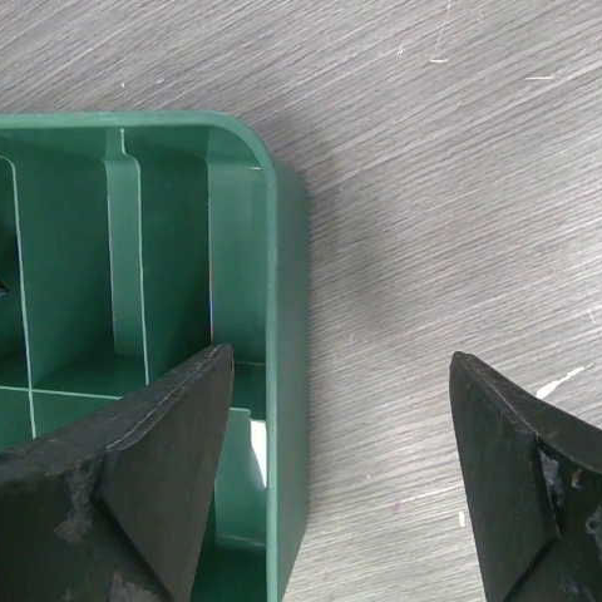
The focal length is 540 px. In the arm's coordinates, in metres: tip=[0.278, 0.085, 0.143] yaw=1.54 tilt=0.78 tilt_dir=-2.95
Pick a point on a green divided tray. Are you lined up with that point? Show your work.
Green divided tray: at (77, 216)
Spot straight below the gripper: (398, 305)
Offset right in the image ≈ -0.159 m
Offset up in the image ≈ 0.045 m
Image right, in the arm's axes = (cos(yaw), sin(yaw)) = (cos(1.54), sin(1.54)) = (0.031, 1.000)
Image up, in the arm's axes = (-sin(yaw), cos(yaw)) = (-1.000, 0.031)
Move = offset right × image right + offset up × image up = -0.159 × (0.031, 1.000) + 0.045 × (-1.000, 0.031) = (-0.050, -0.158) m
New position = tip + move = (0.278, 0.085) + (-0.050, -0.158) = (0.228, -0.073) m
Distance to move = √((-0.050)² + (-0.158)²) = 0.166 m
Lined up (within 0.02 m)? 0.166 ≥ 0.02, so no
